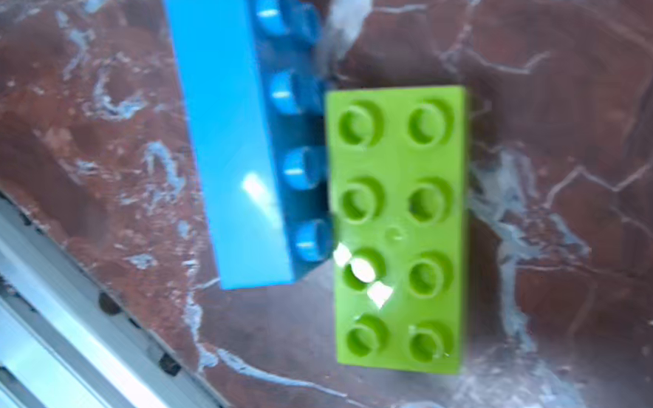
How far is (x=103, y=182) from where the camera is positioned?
6.76 inches

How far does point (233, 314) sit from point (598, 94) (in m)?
0.119

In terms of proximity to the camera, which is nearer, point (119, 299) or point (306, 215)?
point (306, 215)

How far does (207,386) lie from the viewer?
169 mm

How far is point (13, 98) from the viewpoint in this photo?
180 mm

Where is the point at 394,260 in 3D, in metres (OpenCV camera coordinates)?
(0.017, 0.013, 0.119)

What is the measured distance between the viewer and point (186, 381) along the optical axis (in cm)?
17.6

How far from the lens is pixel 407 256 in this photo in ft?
0.386

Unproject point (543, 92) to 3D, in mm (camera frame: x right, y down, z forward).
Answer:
(53, -25, 120)

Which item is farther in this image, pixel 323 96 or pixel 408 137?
pixel 323 96

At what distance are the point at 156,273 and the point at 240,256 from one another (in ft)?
0.196

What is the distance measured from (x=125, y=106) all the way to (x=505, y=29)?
0.370ft

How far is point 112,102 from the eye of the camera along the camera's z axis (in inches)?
6.54

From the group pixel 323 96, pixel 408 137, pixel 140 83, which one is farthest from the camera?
pixel 140 83

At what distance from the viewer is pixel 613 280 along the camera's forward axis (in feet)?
0.387

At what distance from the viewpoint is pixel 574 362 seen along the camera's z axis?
4.86 inches

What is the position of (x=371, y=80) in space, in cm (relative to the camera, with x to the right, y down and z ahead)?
(1.3, -3.0, 13.6)

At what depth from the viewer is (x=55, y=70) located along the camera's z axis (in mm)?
172

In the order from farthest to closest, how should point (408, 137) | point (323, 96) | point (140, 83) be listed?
1. point (140, 83)
2. point (323, 96)
3. point (408, 137)

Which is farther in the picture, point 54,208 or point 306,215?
point 54,208

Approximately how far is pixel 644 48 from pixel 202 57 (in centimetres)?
10.0

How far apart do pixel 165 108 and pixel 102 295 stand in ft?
0.226

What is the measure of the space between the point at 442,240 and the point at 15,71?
0.147 metres
